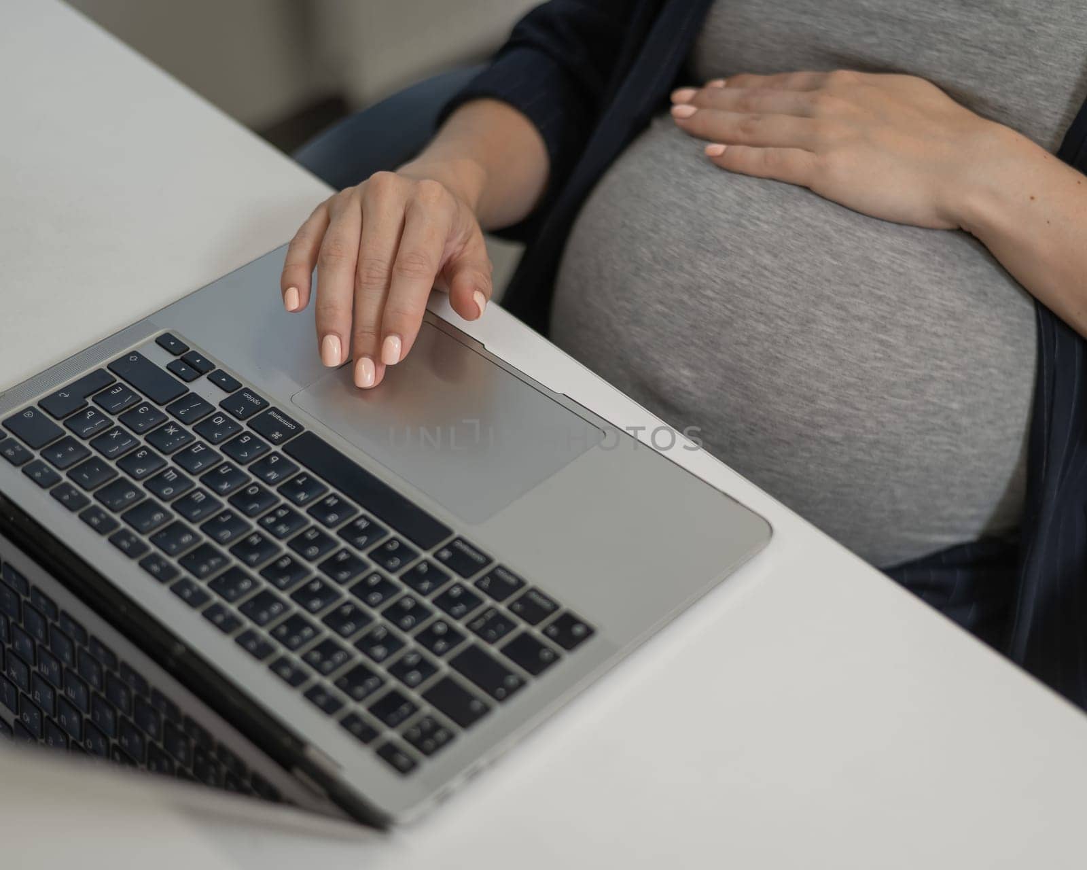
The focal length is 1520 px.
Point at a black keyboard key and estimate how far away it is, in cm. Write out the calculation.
Location: (365, 491)
Edge pixels: (289, 440), (441, 541)
Size in the image = √((441 − 289)² + (541 − 440)²) = 182 px
Physical size ≈ 8.1 cm
Distance from the camera = focal length × physical size ÷ size in the image = 1520 × 8.1 ÷ 182 = 67.6 cm
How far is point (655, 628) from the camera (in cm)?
64.4
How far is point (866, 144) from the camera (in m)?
0.885
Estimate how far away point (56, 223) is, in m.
0.803
